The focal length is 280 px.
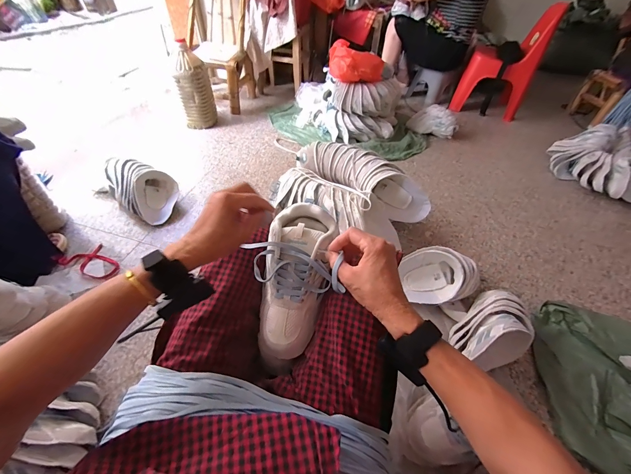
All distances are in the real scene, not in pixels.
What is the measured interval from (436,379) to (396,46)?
1938 mm

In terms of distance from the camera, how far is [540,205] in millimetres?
1213

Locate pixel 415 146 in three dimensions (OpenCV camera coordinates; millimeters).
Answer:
(541, -488, 1503)

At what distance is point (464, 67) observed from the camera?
1732 mm

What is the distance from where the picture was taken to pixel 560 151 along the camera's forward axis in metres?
1.376

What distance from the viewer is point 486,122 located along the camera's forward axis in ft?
5.870

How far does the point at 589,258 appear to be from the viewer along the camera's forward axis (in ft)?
3.383

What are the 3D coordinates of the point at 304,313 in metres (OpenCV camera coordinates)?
(-0.017, 0.120, 0.434)

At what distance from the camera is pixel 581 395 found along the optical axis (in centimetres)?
71.6

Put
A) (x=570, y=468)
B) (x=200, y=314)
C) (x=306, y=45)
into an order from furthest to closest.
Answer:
(x=306, y=45) → (x=200, y=314) → (x=570, y=468)

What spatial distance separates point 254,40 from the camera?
1630 millimetres

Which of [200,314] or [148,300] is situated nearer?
[148,300]

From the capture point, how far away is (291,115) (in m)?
1.691

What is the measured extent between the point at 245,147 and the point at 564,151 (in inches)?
63.16

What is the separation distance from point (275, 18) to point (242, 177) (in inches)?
38.29

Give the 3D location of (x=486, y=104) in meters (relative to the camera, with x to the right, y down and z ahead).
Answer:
(1.086, -0.839, 1.761)

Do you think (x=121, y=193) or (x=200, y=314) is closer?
(x=200, y=314)

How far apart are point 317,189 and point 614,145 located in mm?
1508

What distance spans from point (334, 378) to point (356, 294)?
0.124 meters

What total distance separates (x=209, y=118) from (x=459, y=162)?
1.377 metres

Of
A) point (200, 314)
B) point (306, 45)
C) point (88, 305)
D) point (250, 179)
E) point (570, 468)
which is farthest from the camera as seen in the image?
point (306, 45)

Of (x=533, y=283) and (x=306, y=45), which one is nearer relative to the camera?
(x=533, y=283)

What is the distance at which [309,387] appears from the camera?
0.375 m
